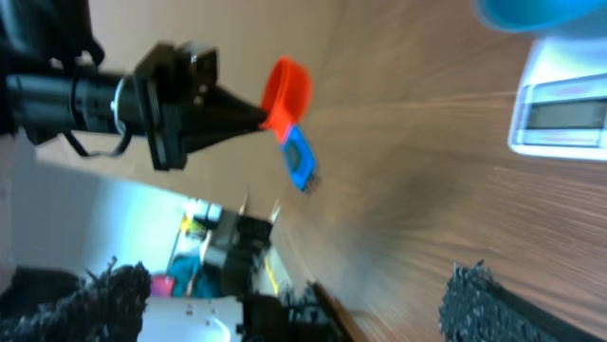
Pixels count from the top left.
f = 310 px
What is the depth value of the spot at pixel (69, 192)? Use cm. About 427.5 centimetres
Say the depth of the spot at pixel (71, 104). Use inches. About 9.4 inches
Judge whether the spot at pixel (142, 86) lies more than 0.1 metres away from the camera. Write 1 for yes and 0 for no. 1
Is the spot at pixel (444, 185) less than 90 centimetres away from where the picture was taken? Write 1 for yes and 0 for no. 1
